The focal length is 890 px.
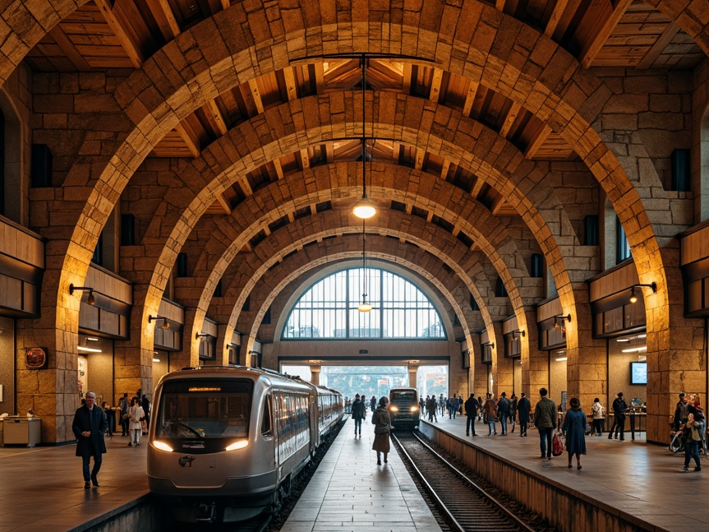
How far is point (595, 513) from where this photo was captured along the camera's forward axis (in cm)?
1079

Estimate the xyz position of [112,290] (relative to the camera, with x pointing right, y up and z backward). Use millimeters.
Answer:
(-6577, -671, -24287)

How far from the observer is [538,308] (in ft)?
105

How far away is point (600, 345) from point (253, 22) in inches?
548

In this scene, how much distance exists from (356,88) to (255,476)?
15.7 metres

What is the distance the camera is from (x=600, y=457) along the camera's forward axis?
17662mm

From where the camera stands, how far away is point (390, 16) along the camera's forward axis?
18.4 meters

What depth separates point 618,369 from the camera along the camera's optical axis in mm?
25864

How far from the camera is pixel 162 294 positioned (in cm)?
2797

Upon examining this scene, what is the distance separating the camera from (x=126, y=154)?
20.0 meters

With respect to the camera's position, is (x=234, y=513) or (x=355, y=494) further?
(x=355, y=494)

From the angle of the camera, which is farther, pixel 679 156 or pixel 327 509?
pixel 679 156

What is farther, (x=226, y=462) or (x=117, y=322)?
(x=117, y=322)

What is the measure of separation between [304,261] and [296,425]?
3041cm

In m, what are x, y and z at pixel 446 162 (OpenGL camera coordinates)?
(3.16, 3.56, -30.72)

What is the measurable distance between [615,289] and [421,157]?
9835 millimetres

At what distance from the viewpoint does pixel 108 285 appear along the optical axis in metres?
23.9

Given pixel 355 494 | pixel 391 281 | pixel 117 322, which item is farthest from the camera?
pixel 391 281

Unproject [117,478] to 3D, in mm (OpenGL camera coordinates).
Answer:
(-3710, -3325, -13918)

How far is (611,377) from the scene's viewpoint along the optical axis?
25784 millimetres

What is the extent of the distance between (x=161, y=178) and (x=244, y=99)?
396 centimetres

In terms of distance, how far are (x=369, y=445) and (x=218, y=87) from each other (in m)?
15.6

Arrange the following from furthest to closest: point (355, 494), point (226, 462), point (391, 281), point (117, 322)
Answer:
point (391, 281) → point (117, 322) → point (355, 494) → point (226, 462)
